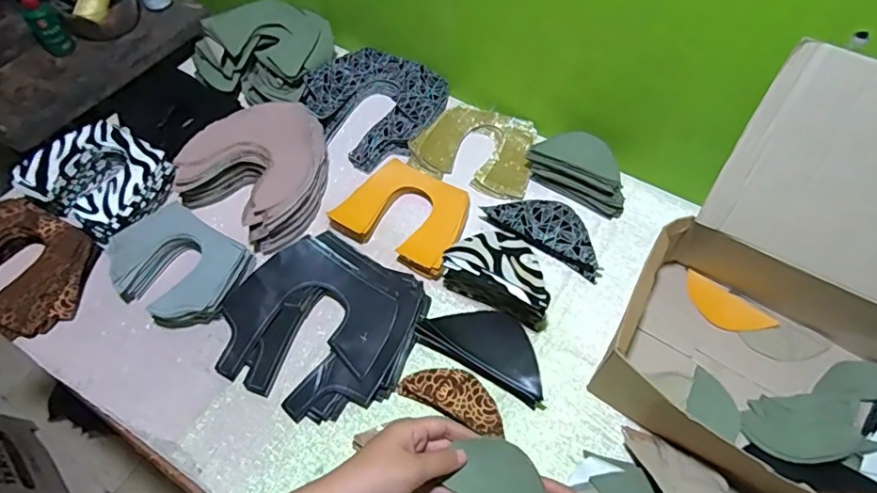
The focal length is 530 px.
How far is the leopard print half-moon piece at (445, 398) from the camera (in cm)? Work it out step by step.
Edges: (399, 381), (503, 434)
Real size: about 12.3 cm
Apparent size = sqrt((503 - 399)^2 + (434 - 381)^2) = 117 px
Depth = focal length * real size / apparent size = 530 * 12.3 / 117 = 55.7 cm
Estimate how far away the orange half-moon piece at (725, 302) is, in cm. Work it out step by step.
Edges: (686, 271), (778, 326)
Real size: about 12.3 cm
Apparent size = sqrt((778 - 686)^2 + (326 - 271)^2) = 107 px
Depth = focal length * real size / apparent size = 530 * 12.3 / 107 = 60.9 cm
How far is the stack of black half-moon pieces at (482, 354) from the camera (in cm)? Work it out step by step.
Edges: (417, 324), (543, 397)
Real size: about 16.0 cm
Apparent size = sqrt((543 - 417)^2 + (397 - 324)^2) = 146 px
Depth = focal length * real size / apparent size = 530 * 16.0 / 146 = 58.1 cm
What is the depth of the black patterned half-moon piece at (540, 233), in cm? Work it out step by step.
Edges: (481, 207), (600, 276)
Real size: about 17.4 cm
Apparent size = sqrt((600 - 481)^2 + (276 - 207)^2) = 138 px
Depth = focal length * real size / apparent size = 530 * 17.4 / 138 = 66.8 cm
